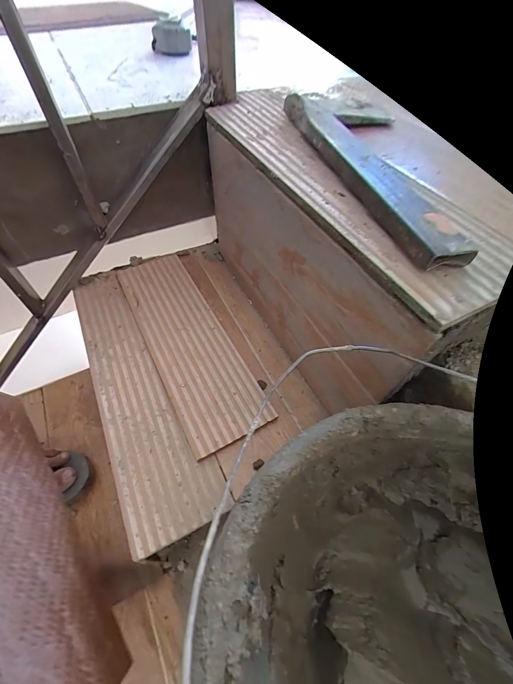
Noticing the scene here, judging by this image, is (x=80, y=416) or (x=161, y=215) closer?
(x=161, y=215)

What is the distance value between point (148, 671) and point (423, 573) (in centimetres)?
38.3

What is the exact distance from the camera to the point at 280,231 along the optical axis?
30.2 cm

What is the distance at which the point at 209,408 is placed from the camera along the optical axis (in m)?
0.343

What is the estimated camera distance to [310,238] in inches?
9.96

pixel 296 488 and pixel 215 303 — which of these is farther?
pixel 215 303

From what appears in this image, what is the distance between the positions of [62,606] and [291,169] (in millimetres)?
445

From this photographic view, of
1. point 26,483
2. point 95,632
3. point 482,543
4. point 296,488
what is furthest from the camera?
point 26,483

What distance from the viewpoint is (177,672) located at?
1.252 ft

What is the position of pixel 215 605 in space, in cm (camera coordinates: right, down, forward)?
(-1.7, 11.3, 12.7)

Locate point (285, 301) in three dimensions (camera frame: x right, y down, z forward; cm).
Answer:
(3.4, -4.7, 34.4)

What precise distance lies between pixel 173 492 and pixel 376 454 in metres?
0.205

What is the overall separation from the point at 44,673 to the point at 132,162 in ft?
1.665

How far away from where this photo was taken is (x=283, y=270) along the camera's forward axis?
1.059ft

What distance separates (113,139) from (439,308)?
0.414 metres

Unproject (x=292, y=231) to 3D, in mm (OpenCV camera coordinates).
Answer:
(34, -104, 280)

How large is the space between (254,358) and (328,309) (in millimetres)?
154

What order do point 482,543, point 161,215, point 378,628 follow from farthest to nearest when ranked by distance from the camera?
1. point 161,215
2. point 482,543
3. point 378,628

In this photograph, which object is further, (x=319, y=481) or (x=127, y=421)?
(x=127, y=421)

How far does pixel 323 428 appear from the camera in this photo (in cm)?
17.4

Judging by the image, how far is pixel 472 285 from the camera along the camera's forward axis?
0.608ft

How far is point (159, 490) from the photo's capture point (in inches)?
11.78

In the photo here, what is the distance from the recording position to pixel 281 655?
175 mm
